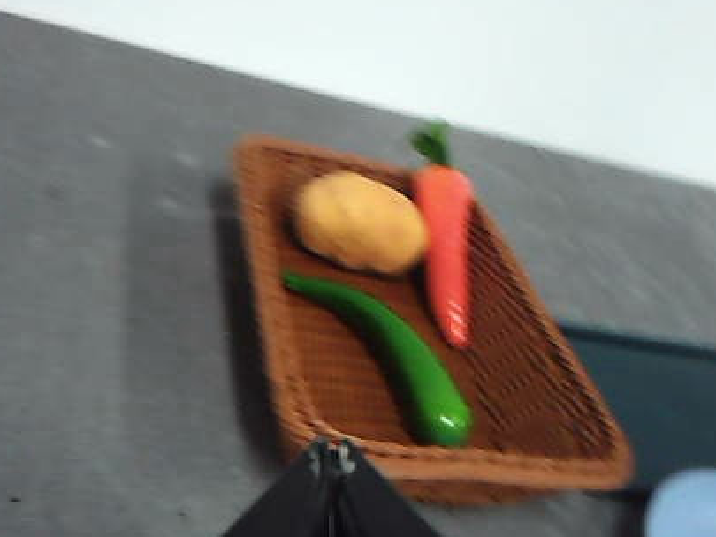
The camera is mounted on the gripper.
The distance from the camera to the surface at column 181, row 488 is 374mm.
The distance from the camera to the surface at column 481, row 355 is 524mm.
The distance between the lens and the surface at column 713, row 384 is 631mm.
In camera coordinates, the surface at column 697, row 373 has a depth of 636mm.
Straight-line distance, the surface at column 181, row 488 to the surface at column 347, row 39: 557mm.
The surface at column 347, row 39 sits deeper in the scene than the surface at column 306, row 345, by 339mm.
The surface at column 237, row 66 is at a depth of 802mm.
